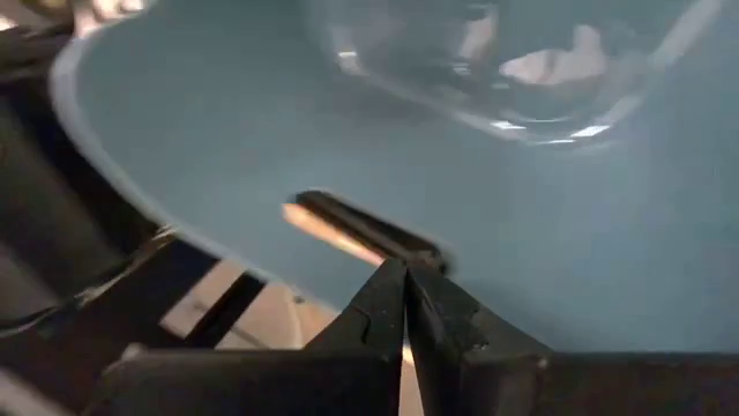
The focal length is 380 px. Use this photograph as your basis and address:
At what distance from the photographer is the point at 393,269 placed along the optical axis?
9.4cm

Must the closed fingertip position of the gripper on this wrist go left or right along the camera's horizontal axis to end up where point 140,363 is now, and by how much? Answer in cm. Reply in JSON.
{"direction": "left", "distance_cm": 3.1}

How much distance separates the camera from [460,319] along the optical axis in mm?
68

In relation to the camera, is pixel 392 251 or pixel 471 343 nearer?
pixel 471 343

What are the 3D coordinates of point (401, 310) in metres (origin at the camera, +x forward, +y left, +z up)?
(0.073, -0.006, -0.019)

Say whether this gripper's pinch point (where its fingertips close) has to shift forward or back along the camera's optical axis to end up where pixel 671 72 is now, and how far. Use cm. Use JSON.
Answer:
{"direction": "forward", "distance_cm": 4.6}

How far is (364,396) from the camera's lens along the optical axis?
1.36 inches

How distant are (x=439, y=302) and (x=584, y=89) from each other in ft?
0.49

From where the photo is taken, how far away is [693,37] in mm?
146

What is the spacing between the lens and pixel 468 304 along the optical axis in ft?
0.24

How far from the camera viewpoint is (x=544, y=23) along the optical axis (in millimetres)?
161

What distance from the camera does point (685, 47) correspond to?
0.15 meters

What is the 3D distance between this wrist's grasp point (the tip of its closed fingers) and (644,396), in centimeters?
7.6

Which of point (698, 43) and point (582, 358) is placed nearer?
point (582, 358)

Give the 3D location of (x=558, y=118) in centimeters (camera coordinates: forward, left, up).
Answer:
(18.2, -9.1, 4.5)

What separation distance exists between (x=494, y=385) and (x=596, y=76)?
16.8cm

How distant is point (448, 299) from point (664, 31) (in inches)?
6.10

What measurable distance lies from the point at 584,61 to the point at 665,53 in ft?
0.10

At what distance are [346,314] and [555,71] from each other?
6.24 inches

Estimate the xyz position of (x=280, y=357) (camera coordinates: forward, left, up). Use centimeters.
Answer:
(3.5, 0.9, -1.4)

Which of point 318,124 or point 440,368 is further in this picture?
point 318,124

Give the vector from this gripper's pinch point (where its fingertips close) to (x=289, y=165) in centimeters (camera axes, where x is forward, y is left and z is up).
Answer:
(5.1, 4.6, 3.9)

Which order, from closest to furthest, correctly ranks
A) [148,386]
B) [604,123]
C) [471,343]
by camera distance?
1. [148,386]
2. [471,343]
3. [604,123]

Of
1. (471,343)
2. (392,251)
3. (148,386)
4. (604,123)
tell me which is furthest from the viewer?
(604,123)

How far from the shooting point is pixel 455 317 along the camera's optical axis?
0.07 meters

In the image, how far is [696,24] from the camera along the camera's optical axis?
14.3cm

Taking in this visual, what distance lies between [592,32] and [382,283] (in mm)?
148
